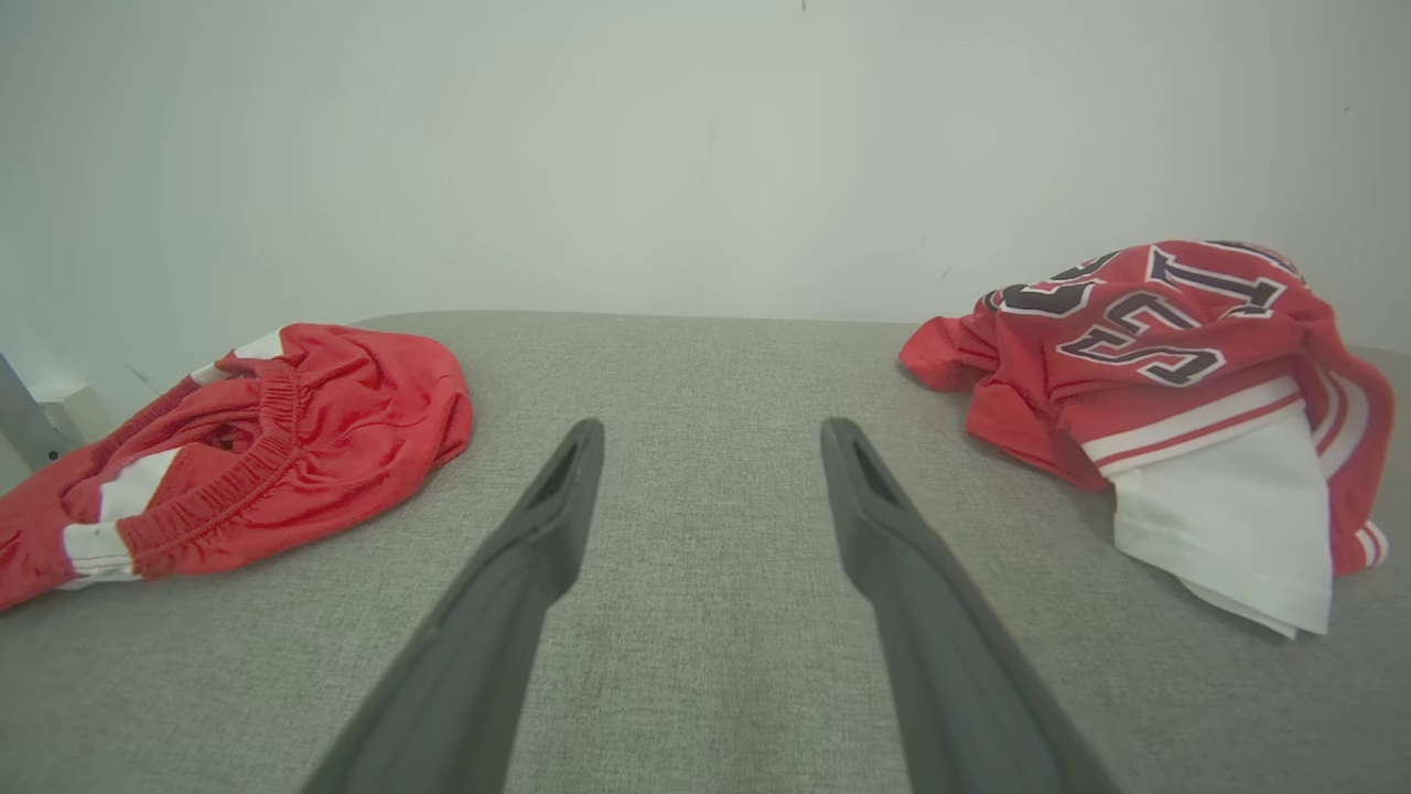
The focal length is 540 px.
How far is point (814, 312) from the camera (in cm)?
64.3
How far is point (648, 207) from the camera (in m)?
0.59
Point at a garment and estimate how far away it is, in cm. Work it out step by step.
Location: (1159, 367)
Opposite edges: (1117, 487), (1290, 264)
Span in pixels = √((1290 − 1117)² + (487 − 264)²) = 282 px
True span ≈ 11.6 cm
Depth = focal length × true span / span in pixels = 540 × 11.6 / 282 = 22.2 cm
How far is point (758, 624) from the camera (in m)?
0.21
